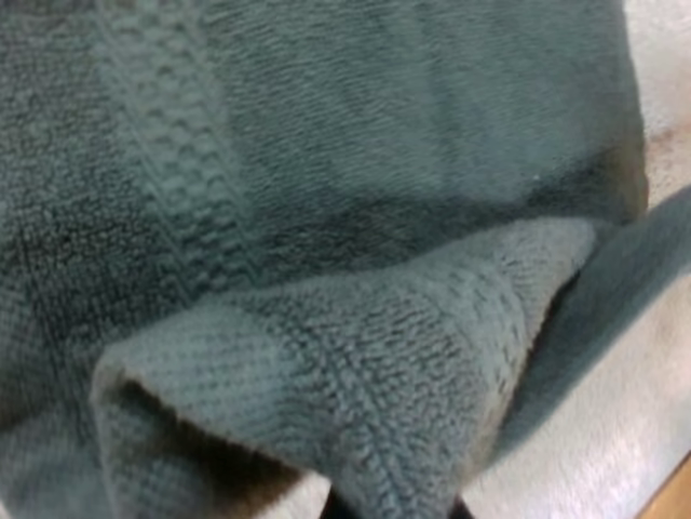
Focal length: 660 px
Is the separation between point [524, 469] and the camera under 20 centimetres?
No
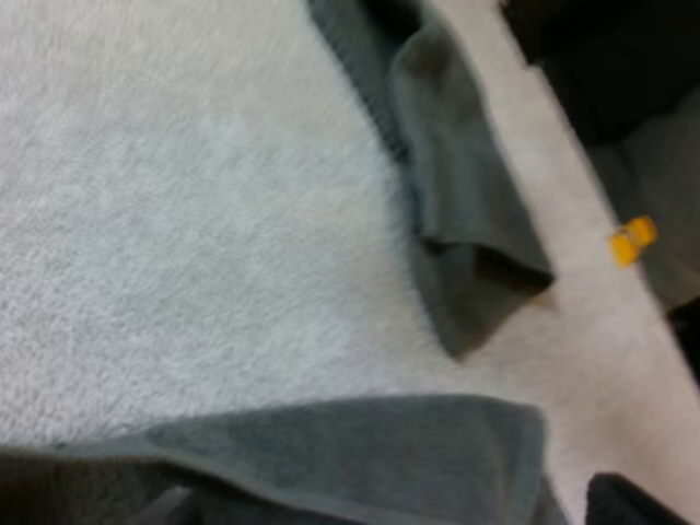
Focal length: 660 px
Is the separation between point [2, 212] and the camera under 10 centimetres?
No
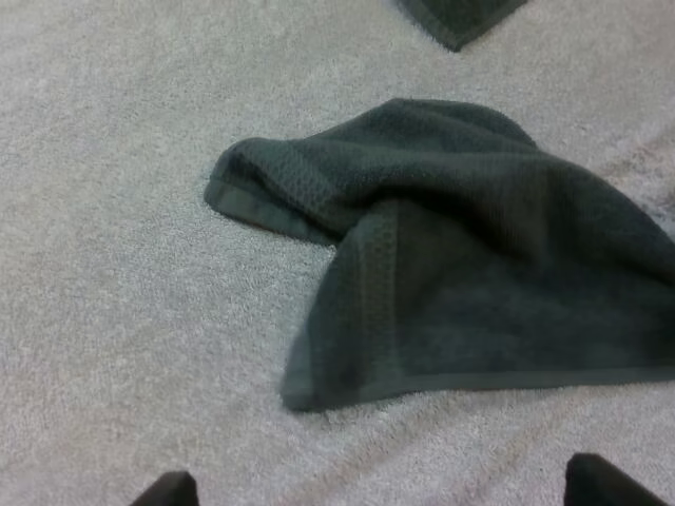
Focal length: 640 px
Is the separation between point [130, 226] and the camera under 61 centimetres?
Yes
